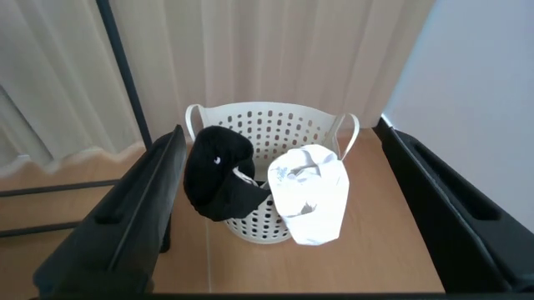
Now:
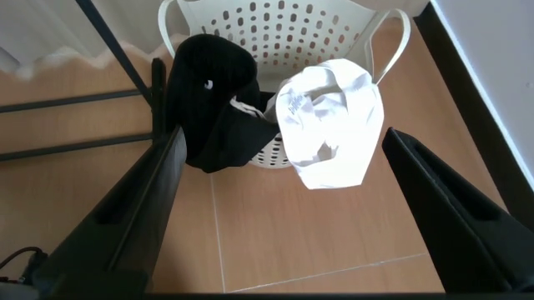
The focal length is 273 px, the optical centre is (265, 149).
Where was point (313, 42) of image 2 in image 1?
[295, 140]
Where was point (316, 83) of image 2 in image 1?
[297, 164]
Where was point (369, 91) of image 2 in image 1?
[336, 164]
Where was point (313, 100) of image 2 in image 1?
[295, 173]
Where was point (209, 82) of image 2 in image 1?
[218, 158]
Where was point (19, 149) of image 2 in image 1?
[33, 226]
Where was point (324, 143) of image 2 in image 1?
[306, 204]
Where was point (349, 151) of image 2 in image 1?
[324, 207]
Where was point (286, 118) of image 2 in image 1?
[276, 184]
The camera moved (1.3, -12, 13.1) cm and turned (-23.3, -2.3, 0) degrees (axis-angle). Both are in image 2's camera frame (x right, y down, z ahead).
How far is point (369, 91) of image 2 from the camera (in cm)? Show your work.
Match in image 1: (336, 164)
Lens distortion: small
Without the rotation = (336, 164) rotated by (23.3, 2.3, 0) degrees = (353, 48)
Shift in y = 48 - 91 = -43 px
Pixels from centre = 48 - 149 = -101 px
Depth = (focal length · move down - pixels from centre · move ahead) / shift = (273 · (-12) - (-101) · 13.1) / (-43) = (-3276 - (-1323.1)) / (-43) = -1952.9 / (-43) = 45.4 cm
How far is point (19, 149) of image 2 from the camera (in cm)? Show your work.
Match in image 1: (33, 226)
Lens distortion: small
Without the rotation = (33, 226) rotated by (23.3, 2.3, 0) degrees = (57, 112)
Shift in x = 57 - 19 = 38 px
Pixels from centre = 57 - 265 = -208 px
Depth = (focal length · move right - pixels from centre · move ahead) / shift = (273 · 1.3 - (-208) · 13.1) / 38 = (354.9 - (-2724.8)) / 38 = 3079.7 / 38 = 81.0 cm
